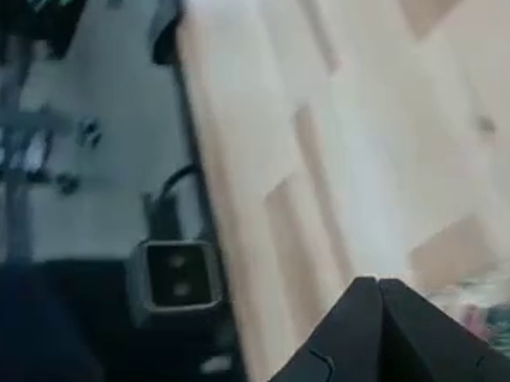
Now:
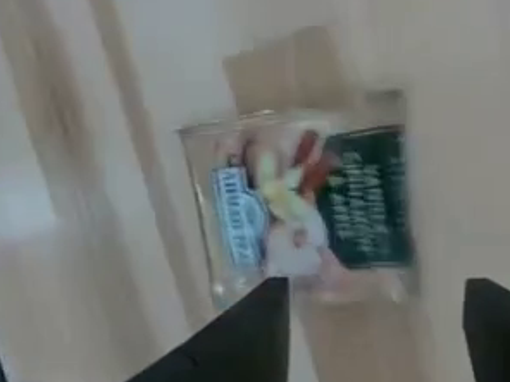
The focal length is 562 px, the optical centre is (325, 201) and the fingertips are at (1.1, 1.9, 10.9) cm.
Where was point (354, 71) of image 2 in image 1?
[500, 247]
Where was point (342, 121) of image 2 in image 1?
[497, 292]
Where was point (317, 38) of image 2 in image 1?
[470, 224]
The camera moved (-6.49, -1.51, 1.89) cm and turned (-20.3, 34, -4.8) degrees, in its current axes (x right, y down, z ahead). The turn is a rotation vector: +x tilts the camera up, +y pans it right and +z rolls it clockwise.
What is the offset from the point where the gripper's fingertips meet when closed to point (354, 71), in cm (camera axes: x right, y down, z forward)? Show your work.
Same point in image 1: (500, 247)
Lens distortion: small
Corrected for the turn = (500, 247) rotated by (20.3, -34, 4.8) degrees = (157, 38)
Shift in x = 157 - 354 = -197 px
Pixels from centre = 157 - 325 = -168 px
Depth = (focal length · move right - pixels from centre · move ahead) / shift = (562 · (-6.49) - (-168) · 1.89) / (-197) = (-3647.38 - (-317.52)) / (-197) = -3329.86 / (-197) = 16.9 cm
Right of the camera = (x - centre x) · depth / focal length = (354 - 325) · 16.9 / 562 = 0.9 cm
Down from the camera = (y - centre y) · depth / focal length = (71 - 201) · 16.9 / 562 = -3.9 cm
From the fingertips = (right, down, depth) - fingertips = (0.9, -3.9, 16.9) - (1.1, 1.9, 10.9) = (-0.2, -5.8, 6.0) cm
Between the fingers? no
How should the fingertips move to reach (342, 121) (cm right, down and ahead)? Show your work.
Same point in image 1: (497, 292)
Lens distortion: small
Corrected for the turn = (497, 292) rotated by (20.3, -34, 4.8) degrees = (150, 84)
Shift in x = 150 - 342 = -192 px
Pixels from centre = 150 - 325 = -175 px
Depth = (focal length · move right - pixels from centre · move ahead) / shift = (562 · (-6.49) - (-175) · 1.89) / (-192) = (-3647.38 - (-330.75)) / (-192) = -3316.63 / (-192) = 17.3 cm
Right of the camera = (x - centre x) · depth / focal length = (342 - 325) · 17.3 / 562 = 0.5 cm
Down from the camera = (y - centre y) · depth / focal length = (121 - 201) · 17.3 / 562 = -2.5 cm
From the fingertips = (right, down, depth) - fingertips = (0.5, -2.5, 17.3) - (1.1, 1.9, 10.9) = (-0.6, -4.4, 6.4) cm
Between the fingers? no
